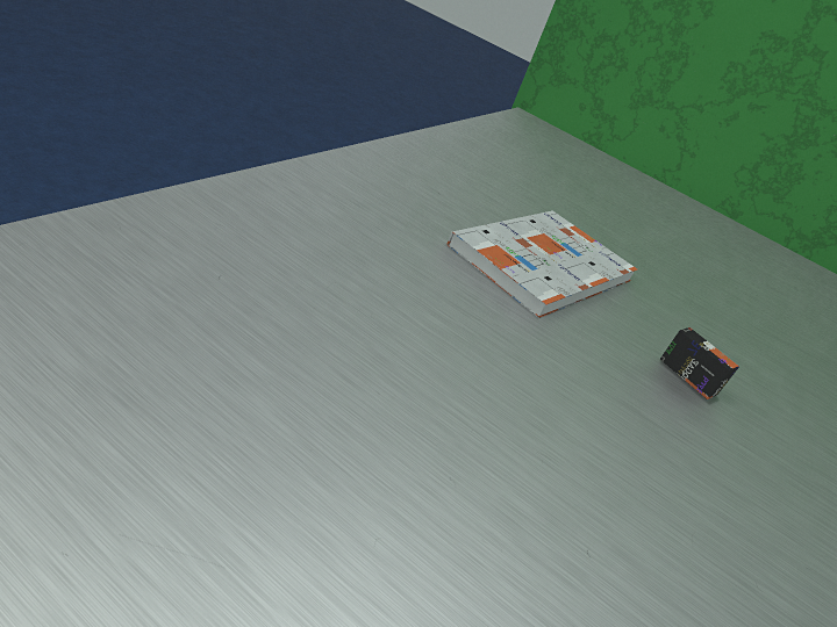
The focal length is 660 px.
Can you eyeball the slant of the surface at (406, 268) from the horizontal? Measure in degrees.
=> 0
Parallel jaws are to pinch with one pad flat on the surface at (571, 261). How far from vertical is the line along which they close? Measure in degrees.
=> 0
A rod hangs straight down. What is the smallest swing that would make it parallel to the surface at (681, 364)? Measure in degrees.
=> 0
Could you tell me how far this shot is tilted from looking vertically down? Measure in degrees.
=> 56
